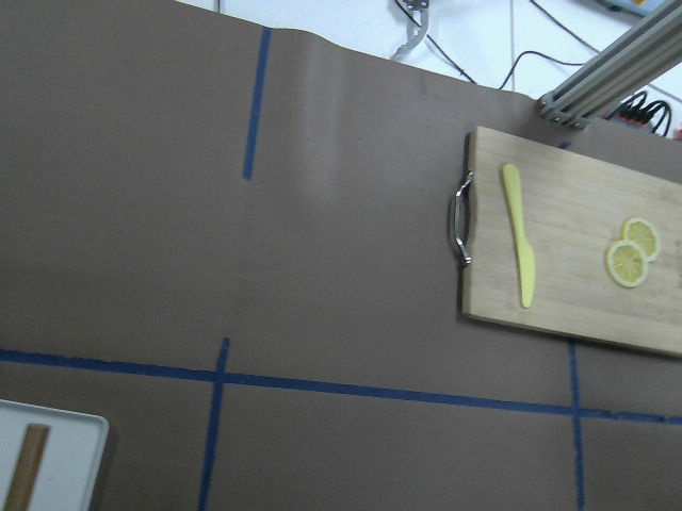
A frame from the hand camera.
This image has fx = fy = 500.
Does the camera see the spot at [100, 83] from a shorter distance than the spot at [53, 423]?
no
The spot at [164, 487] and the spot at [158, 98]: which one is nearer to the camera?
the spot at [164, 487]
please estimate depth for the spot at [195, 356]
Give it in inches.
18.7 inches
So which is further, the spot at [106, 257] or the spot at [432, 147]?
the spot at [432, 147]
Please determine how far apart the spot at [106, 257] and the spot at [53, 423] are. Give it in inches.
6.0 inches
